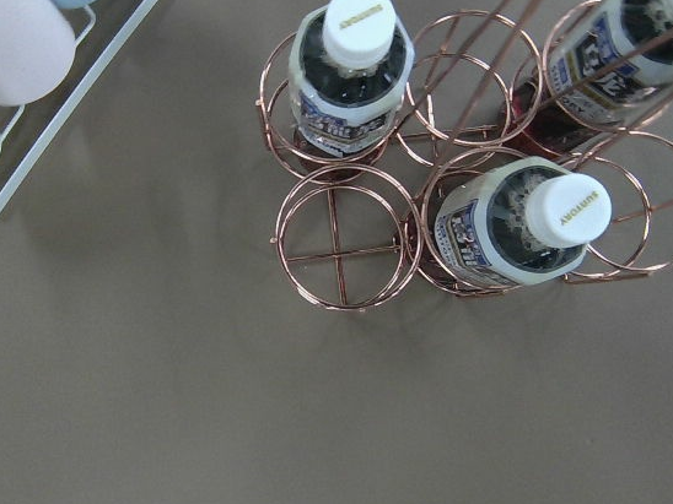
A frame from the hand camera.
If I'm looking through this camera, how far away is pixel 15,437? around 42.0 centimeters
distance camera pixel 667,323 around 45.2 centimeters
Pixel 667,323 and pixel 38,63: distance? around 48.4 centimeters
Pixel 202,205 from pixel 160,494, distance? around 21.8 centimeters
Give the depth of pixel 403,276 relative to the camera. around 44.1 centimeters
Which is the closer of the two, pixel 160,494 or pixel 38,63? pixel 38,63
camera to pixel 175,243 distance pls around 44.1 centimeters
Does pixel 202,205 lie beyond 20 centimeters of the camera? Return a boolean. true
